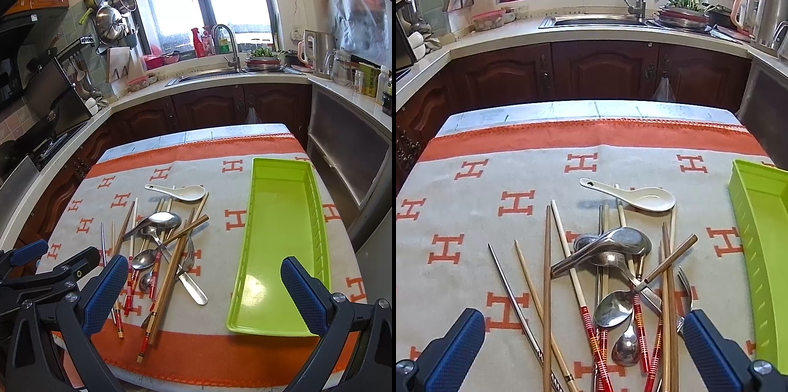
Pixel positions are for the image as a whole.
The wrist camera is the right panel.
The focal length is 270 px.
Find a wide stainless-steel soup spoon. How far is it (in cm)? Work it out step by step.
Position in the image: (614, 244)
Endpoints: (565, 258), (648, 238)
Size in pixels = √((648 − 565)² + (258 − 238)²) = 85 px
Actual size ≈ 9.4 cm
Distance from the camera = focal length × actual size ÷ size in pixels = 270 × 9.4 ÷ 85 = 29.9 cm
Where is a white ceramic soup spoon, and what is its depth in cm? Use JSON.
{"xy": [635, 195], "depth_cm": 33.6}
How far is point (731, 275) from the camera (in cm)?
27.3
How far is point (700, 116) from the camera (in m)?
0.503
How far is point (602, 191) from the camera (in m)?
0.319
